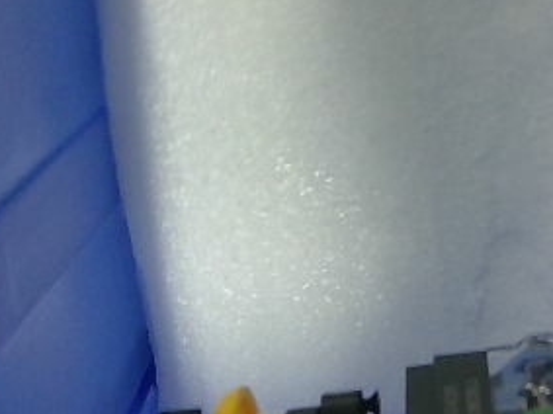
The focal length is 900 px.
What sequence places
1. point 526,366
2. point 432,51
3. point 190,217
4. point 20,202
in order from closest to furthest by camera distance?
point 526,366, point 20,202, point 432,51, point 190,217

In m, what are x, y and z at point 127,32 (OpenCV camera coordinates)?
(-0.048, -0.057, 0.293)

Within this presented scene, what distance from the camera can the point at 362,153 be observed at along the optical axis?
11.84 inches

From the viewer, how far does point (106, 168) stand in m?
0.30

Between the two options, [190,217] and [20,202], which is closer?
[20,202]

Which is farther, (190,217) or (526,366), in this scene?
(190,217)

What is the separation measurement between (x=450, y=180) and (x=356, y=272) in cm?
4.7

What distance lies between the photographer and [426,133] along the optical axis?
0.29m

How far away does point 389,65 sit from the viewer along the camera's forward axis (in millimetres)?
288

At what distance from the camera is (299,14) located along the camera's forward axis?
28.5 cm

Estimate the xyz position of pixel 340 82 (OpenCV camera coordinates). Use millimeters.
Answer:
(21, -40, 292)

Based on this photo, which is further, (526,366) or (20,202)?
(20,202)

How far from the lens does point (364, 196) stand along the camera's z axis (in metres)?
0.31

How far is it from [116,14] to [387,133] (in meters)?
0.10

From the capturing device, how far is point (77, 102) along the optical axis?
286 millimetres

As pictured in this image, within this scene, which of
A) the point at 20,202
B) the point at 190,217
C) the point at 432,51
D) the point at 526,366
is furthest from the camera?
the point at 190,217

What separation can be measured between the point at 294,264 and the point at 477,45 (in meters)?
0.10

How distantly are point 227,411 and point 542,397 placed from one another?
53mm

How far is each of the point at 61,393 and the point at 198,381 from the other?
0.227 feet

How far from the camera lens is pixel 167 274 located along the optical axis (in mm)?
326

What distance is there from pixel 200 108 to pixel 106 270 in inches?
2.43

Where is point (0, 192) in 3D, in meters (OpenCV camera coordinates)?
(-0.072, -0.004, 0.247)

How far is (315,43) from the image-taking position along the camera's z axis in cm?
28.8
